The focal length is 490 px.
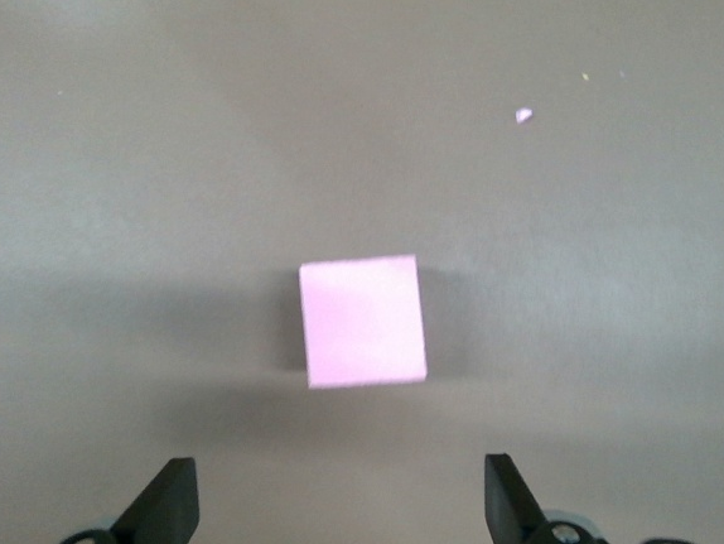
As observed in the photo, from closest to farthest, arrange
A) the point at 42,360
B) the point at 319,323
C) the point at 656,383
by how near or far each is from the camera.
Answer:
the point at 319,323, the point at 656,383, the point at 42,360

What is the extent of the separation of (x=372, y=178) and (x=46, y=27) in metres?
0.236

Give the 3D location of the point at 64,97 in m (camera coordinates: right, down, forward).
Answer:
(-0.193, -0.113, 0.321)

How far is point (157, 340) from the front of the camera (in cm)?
31.0

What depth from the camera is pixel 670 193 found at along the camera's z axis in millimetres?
299

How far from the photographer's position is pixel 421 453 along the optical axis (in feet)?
0.979

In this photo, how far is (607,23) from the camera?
0.307 metres

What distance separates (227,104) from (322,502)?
0.259 meters

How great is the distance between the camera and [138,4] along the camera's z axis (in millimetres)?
322

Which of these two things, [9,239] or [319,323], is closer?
[319,323]

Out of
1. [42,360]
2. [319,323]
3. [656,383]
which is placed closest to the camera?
[319,323]

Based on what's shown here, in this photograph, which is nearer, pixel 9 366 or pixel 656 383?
pixel 656 383

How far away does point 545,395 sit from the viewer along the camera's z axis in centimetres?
29.6

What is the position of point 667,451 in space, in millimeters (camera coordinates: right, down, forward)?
(188, 110, 290)

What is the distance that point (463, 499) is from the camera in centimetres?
29.5

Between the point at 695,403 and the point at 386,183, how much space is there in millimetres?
235

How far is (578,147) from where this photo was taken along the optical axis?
0.995ft

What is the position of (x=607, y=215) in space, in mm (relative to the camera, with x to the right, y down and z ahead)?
(153, -35, 300)

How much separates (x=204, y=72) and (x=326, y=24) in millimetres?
84

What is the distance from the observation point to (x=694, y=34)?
303 mm

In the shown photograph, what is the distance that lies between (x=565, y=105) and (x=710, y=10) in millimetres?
110

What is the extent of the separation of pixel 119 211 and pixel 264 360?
13.3 centimetres
